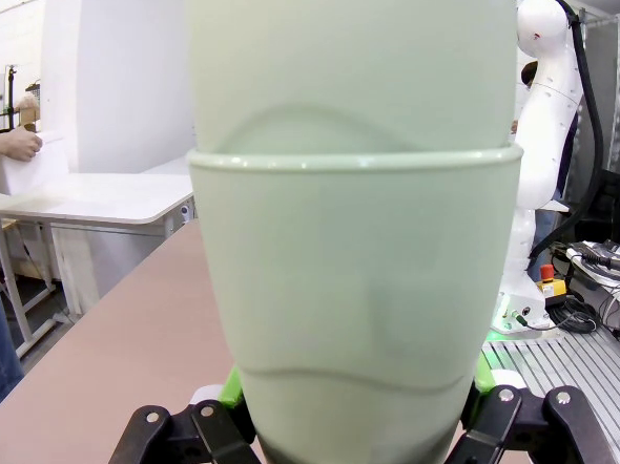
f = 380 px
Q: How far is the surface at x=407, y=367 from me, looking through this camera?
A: Around 0.074m.
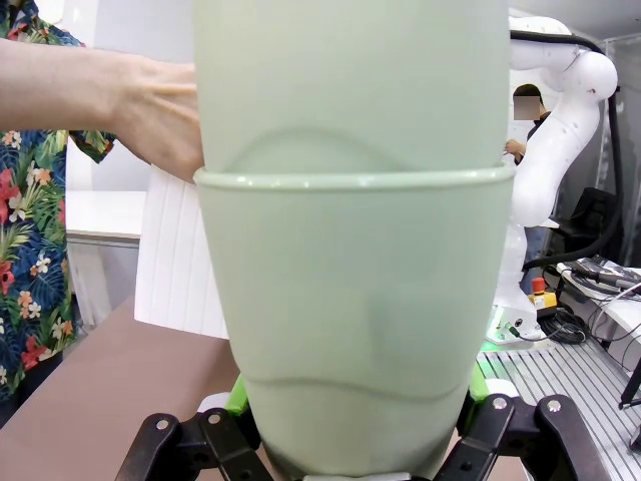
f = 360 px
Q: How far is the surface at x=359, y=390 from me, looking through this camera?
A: Around 0.075m.
